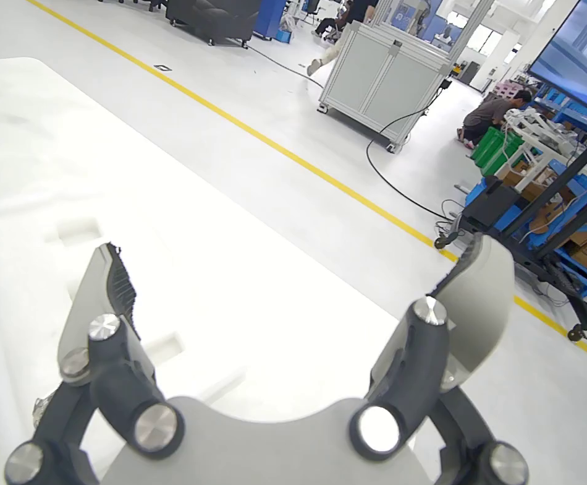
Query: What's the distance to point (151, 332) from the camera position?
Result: 0.9 ft or so.
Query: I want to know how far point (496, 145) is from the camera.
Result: That's 12.9 ft.
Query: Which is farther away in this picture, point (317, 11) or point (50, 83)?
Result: Point (317, 11), I'd say.
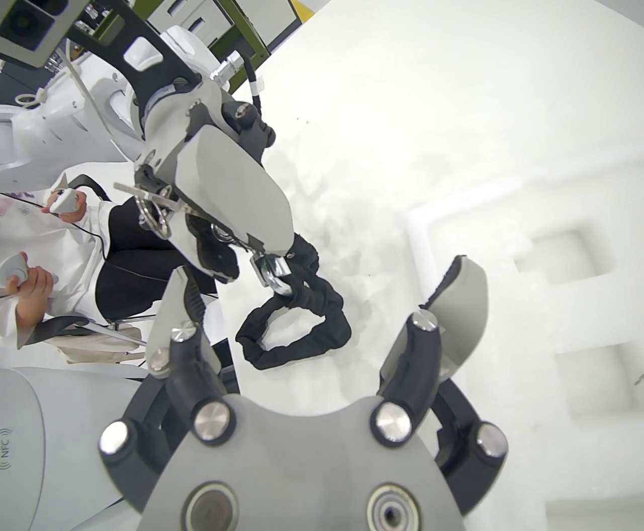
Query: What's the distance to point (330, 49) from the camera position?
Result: 1.3 ft or so.
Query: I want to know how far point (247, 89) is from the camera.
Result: That's 1.6 ft.
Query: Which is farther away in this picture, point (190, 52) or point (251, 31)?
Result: Point (251, 31), I'd say.
